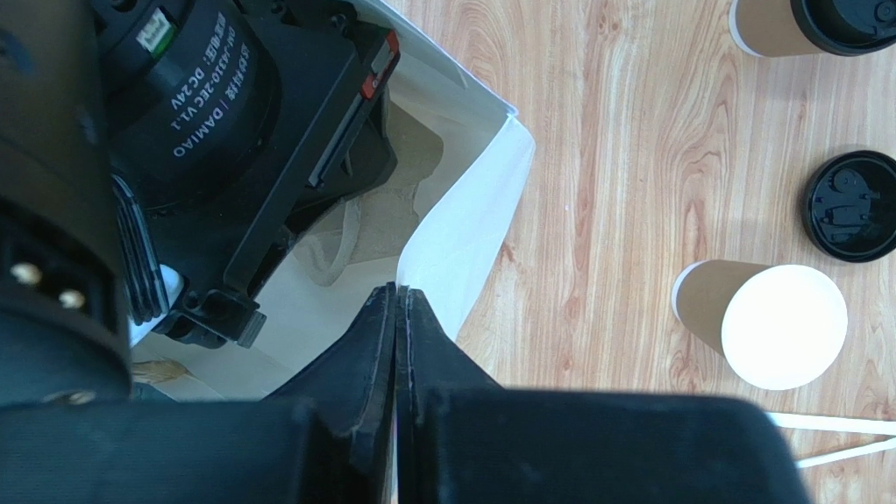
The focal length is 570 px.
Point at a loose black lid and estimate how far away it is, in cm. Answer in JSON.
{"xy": [858, 205], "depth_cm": 46.8}
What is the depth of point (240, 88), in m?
0.134
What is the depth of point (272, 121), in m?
0.147
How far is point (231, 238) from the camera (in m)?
0.145
